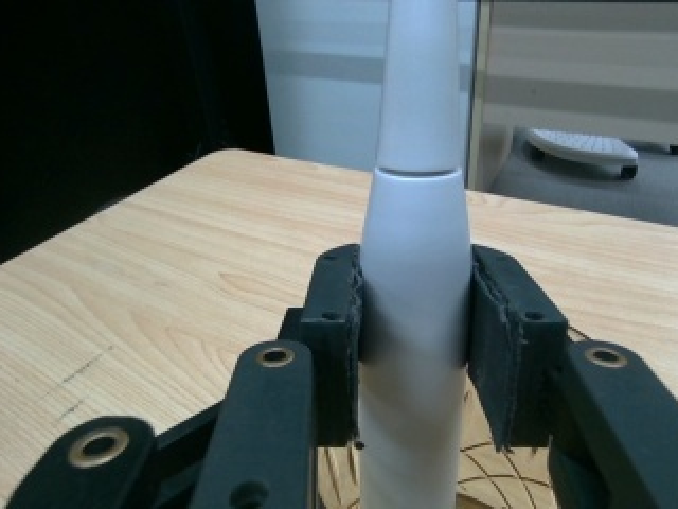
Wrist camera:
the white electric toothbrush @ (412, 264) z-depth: 86 mm
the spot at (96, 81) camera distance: 1269 mm
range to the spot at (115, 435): 60 mm
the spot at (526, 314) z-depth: 72 mm
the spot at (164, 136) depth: 1472 mm
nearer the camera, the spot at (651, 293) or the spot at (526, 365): The spot at (526, 365)
